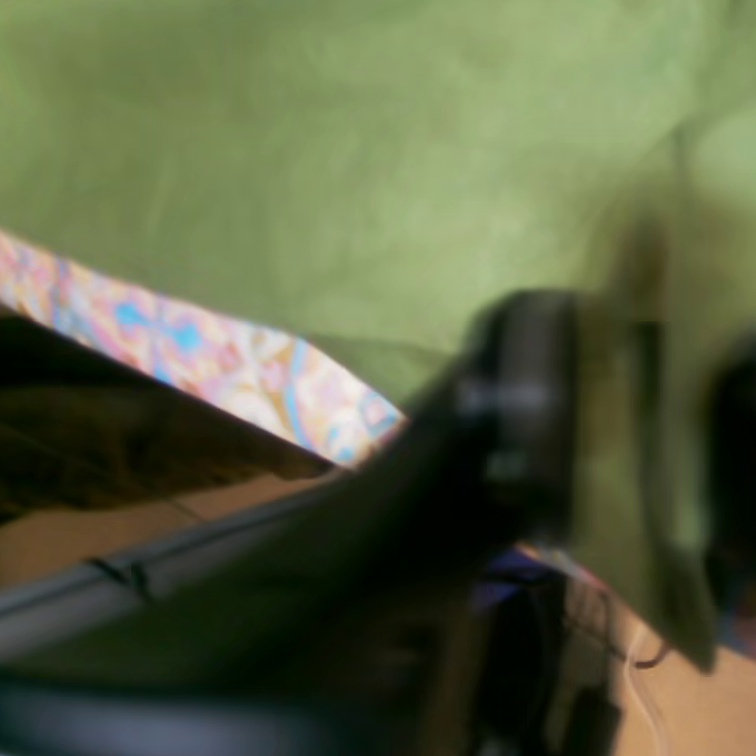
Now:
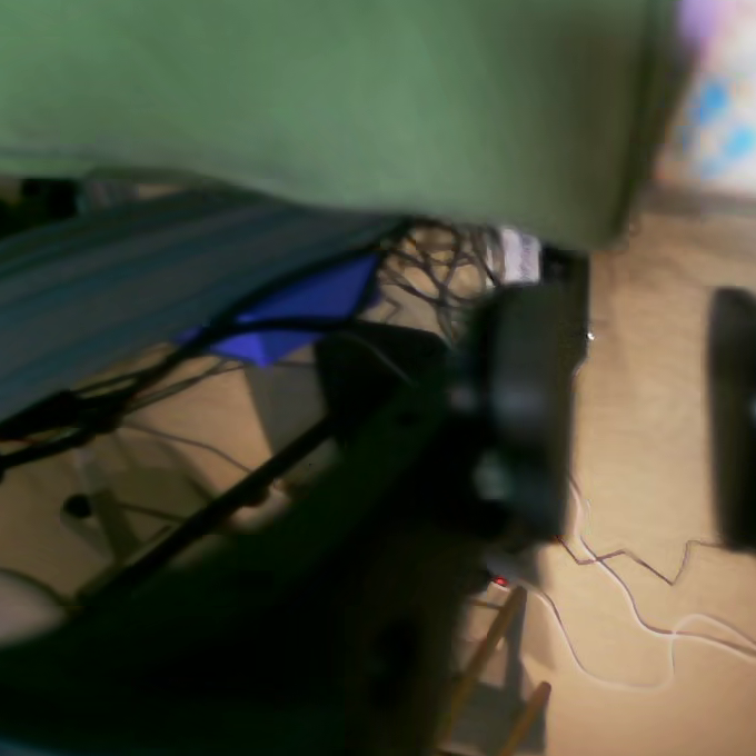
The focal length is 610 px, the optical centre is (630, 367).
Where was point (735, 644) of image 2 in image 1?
out of view
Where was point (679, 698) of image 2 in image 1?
out of view
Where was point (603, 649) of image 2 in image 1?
out of view
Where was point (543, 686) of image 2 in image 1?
out of view
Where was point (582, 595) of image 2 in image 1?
out of view
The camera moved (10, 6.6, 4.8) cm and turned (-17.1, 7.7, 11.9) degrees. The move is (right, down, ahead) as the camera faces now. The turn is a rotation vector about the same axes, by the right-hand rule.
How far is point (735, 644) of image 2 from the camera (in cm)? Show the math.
Same point in image 1: out of view, so can't triangulate
Depth by eye ~ 121.2 cm
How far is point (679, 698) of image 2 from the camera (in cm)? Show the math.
Same point in image 1: out of view, so can't triangulate
Depth by eye ~ 133.6 cm
